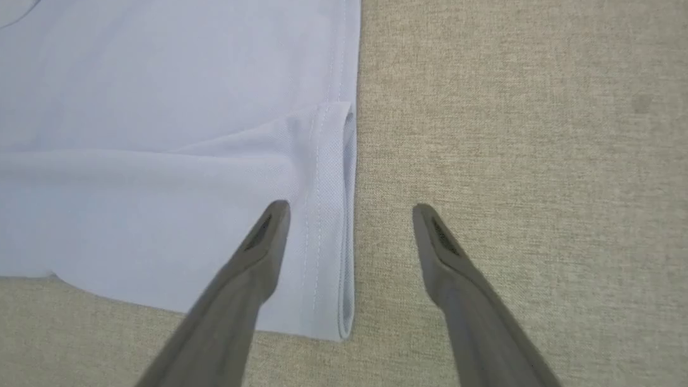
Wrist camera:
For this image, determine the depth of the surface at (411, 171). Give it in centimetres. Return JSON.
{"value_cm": 15.7}
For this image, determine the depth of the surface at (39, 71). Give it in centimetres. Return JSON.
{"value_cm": 25.0}
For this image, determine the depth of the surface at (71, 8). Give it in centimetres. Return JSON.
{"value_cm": 26.4}
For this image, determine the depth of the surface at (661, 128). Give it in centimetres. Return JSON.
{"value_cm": 13.7}
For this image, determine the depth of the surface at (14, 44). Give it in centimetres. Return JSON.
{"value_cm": 27.2}
